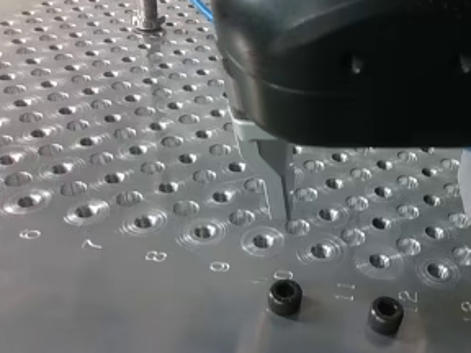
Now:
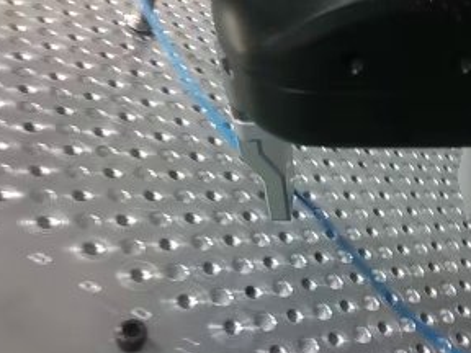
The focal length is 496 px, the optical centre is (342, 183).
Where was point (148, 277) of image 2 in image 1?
[272, 240]
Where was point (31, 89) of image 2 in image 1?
[71, 109]
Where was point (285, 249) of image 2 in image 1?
[391, 175]
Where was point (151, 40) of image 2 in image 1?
[163, 34]
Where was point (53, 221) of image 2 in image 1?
[153, 218]
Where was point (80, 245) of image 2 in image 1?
[192, 232]
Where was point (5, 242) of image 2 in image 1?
[116, 252]
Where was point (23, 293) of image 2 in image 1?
[158, 293]
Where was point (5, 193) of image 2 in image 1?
[93, 207]
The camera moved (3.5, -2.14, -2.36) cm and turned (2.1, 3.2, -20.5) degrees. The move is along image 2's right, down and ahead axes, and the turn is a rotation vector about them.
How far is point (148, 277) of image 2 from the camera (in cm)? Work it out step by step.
In image 1: (272, 240)
Lens distortion: small
Without the rotation = (272, 240) rotated by (-2.1, -3.2, 20.5) degrees = (225, 225)
Disparity in x = 225 - 148 = 77 px
Pixels from centre = 225 - 342 = -117 px
Depth = (focal length * move right - pixels from centre * move ahead) / disparity = (496 * 3.5 - (-117) * (-2.36)) / 77 = (1736 - 276.12) / 77 = 1459.88 / 77 = 19.0 cm
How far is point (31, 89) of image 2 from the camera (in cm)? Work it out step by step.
In image 1: (71, 109)
Lens distortion: small
Without the rotation = (71, 109) rotated by (-2.1, -3.2, 20.5) degrees = (78, 28)
Disparity in y = 28 - 89 = -61 px
Pixels from centre = 28 - 183 = -155 px
Depth = (focal length * move down - pixels from centre * move ahead) / disparity = (496 * (-2.14) - (-155) * (-2.36)) / (-61) = (-1061.44 - 365.8) / (-61) = -1427.24 / (-61) = 23.4 cm
